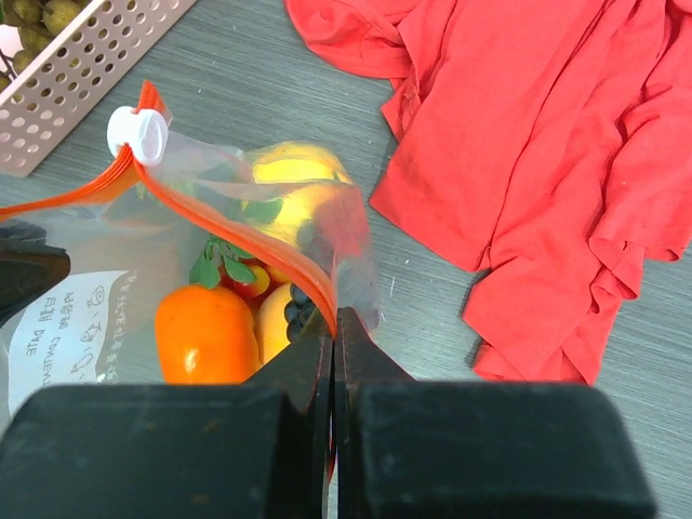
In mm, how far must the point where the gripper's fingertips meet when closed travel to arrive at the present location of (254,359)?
135

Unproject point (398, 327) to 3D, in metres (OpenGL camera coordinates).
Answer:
(0.050, -0.053, -0.362)

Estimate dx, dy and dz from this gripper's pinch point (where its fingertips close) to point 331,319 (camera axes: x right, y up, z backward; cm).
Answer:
(0.0, 0.3, 3.2)

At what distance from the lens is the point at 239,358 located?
258mm

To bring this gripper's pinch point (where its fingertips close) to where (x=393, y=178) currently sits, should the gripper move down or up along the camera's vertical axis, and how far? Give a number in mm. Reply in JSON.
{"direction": "up", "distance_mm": 89}

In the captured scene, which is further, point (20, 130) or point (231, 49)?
point (231, 49)

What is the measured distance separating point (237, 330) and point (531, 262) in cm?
24.0

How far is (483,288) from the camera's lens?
353 millimetres

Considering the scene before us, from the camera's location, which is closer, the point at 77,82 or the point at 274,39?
the point at 77,82

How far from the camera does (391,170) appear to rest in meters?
0.351

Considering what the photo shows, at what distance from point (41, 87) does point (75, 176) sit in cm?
8.4

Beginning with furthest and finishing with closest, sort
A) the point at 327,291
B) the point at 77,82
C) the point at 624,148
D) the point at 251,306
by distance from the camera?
the point at 624,148
the point at 77,82
the point at 251,306
the point at 327,291

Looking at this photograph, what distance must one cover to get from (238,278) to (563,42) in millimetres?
314

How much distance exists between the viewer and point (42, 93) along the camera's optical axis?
297 millimetres

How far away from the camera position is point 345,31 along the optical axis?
34.1 cm

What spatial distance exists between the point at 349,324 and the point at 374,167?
264 mm

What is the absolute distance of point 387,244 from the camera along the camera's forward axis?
1.194 feet

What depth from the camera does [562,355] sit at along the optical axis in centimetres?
35.6

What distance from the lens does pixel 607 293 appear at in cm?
34.1

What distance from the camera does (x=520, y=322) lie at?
0.349 m

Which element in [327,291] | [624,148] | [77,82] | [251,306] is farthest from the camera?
[624,148]

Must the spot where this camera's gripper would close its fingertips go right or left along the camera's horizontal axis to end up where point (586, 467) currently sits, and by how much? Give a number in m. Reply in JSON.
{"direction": "right", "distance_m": 0.020}

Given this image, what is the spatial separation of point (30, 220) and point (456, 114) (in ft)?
0.964

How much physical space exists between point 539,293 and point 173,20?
1.249 ft

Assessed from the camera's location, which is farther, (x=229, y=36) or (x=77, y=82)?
(x=229, y=36)

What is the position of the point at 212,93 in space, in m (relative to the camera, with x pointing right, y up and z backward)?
(-0.110, 0.147, -0.363)

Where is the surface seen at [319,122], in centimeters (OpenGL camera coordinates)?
(-1.8, 12.2, -36.5)
